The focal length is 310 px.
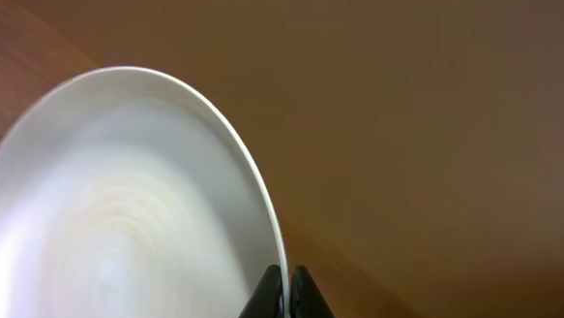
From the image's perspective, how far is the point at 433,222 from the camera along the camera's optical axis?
0.59 metres

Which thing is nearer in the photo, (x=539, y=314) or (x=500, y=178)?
(x=500, y=178)

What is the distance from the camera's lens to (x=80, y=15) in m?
0.51

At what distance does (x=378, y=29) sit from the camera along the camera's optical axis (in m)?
0.44

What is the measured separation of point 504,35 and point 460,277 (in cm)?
49.1

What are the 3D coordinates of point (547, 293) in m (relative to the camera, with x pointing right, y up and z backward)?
(0.551, -0.279, -0.634)

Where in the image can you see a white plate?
[125,204]

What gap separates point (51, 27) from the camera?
530 millimetres

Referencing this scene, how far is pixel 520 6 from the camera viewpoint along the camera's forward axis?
1.279 feet

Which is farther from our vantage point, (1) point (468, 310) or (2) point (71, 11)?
(1) point (468, 310)

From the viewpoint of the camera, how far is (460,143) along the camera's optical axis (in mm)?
501

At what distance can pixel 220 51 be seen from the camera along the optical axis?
497 mm

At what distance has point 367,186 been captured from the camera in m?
0.58

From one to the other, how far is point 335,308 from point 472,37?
492 millimetres

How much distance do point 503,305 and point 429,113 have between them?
1.673ft

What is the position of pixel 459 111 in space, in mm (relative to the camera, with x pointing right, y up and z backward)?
(271, 73, -474)

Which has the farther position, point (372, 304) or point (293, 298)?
point (372, 304)

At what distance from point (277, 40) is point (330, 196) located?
0.30m
